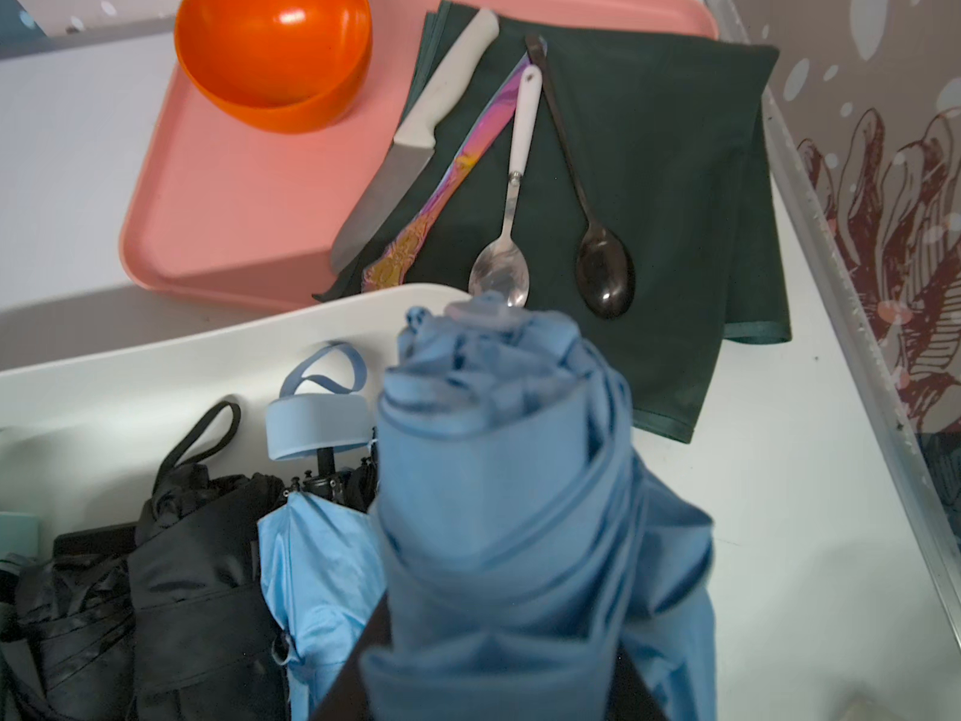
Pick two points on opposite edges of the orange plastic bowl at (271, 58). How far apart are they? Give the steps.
True size ~ 10.7 cm
Opposite edges: (180, 65), (368, 65)
Apparent size = 368 - 180 = 188 px
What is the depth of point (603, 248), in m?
0.261
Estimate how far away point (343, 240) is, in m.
0.270
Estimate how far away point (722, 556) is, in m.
0.242
